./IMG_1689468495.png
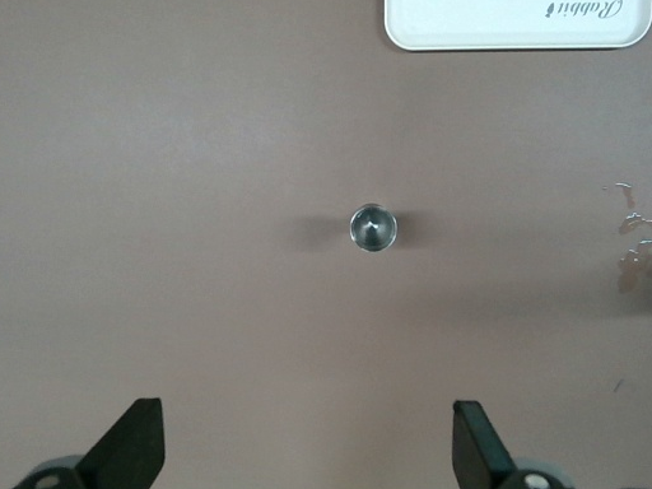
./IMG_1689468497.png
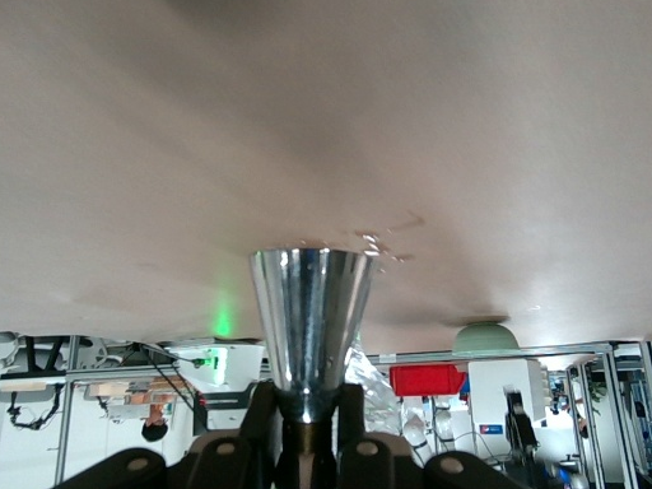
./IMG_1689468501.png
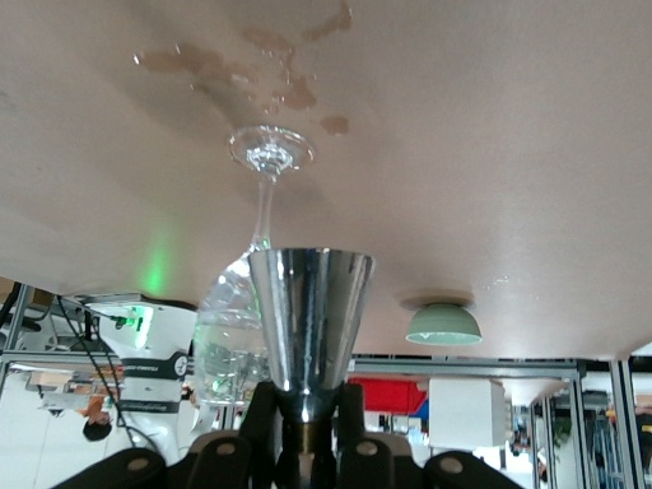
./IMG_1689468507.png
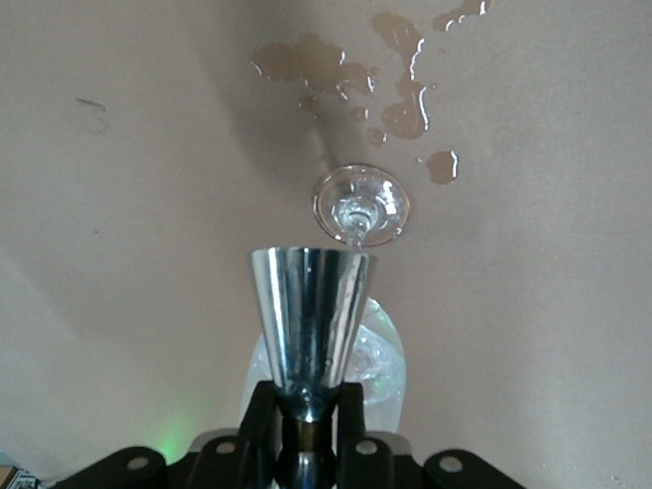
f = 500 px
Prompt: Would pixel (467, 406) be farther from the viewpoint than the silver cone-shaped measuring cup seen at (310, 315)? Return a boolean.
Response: true

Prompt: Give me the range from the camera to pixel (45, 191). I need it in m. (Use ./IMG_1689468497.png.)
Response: approximately 0.292 m

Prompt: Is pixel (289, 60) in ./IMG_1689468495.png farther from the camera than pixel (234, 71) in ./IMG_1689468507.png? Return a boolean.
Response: true

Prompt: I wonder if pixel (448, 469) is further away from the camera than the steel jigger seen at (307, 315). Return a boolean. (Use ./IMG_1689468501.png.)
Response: false

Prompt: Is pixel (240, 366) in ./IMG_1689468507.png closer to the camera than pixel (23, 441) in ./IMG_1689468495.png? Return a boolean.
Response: true

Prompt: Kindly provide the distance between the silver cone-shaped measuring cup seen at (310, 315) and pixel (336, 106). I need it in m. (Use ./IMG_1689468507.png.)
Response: approximately 0.194 m

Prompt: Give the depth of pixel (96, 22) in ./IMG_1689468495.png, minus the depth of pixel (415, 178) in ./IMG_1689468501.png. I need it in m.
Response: 0.172 m

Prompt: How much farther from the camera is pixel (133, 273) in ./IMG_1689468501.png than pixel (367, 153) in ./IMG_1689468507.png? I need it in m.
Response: 0.476 m

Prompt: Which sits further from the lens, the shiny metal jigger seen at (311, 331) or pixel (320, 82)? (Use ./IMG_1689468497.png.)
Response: pixel (320, 82)

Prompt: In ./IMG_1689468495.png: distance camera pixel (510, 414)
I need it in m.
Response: approximately 0.641 m

